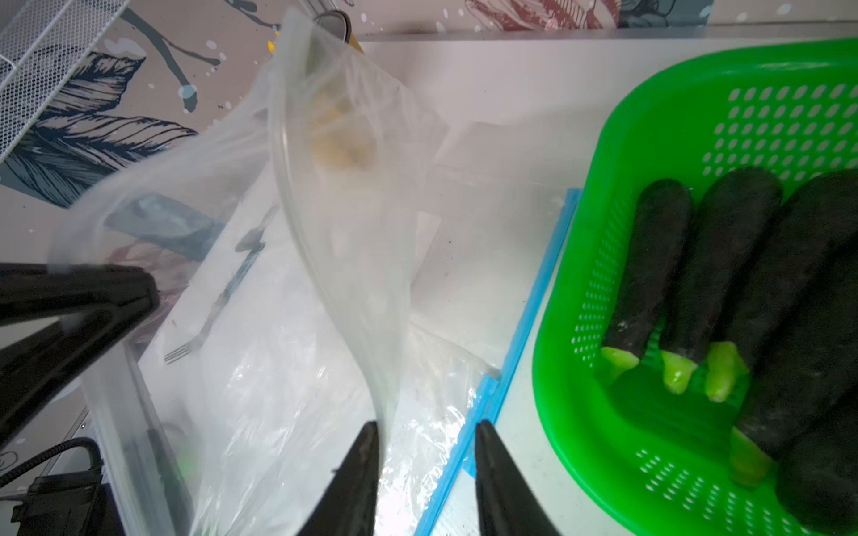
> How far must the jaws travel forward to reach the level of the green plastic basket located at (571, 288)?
Approx. 101 millimeters.
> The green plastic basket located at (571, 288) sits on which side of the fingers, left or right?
Right, no doubt.
